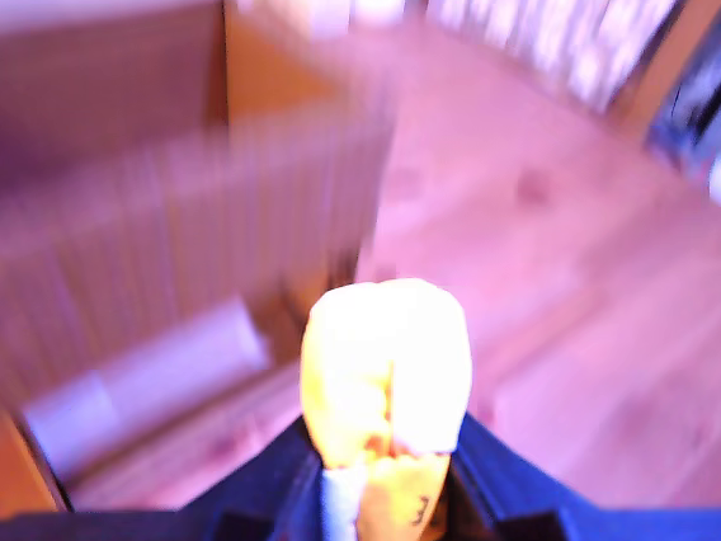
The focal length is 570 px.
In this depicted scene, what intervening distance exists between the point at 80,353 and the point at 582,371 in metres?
0.290

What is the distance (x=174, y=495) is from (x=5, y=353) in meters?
0.139

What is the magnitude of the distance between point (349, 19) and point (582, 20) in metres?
0.246

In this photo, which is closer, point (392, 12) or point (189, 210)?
point (189, 210)

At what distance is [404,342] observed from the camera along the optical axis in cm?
8.8

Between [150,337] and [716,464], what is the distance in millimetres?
316

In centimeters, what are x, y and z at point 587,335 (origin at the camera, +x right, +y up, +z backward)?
(15.0, -4.3, -38.0)

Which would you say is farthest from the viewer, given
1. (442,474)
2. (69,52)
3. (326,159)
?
(69,52)

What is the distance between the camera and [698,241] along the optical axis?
0.468 m

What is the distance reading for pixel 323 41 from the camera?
0.617 metres

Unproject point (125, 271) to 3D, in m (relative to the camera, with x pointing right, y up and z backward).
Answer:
(-0.070, 0.000, -0.171)

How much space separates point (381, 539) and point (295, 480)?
0.019 metres

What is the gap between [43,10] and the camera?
0.210 meters

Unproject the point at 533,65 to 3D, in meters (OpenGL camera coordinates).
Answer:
(0.195, 0.231, -0.649)

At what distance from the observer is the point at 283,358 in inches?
12.28

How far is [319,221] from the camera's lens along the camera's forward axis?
0.220 metres

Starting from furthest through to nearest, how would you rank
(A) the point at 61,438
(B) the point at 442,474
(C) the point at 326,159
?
1. (A) the point at 61,438
2. (C) the point at 326,159
3. (B) the point at 442,474

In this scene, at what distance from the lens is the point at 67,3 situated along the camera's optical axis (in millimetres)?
213

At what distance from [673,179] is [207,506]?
1.826 ft

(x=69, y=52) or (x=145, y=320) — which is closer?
(x=145, y=320)

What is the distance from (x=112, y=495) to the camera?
0.257 m

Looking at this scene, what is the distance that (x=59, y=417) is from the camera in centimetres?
25.5

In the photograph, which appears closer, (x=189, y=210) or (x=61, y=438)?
(x=189, y=210)
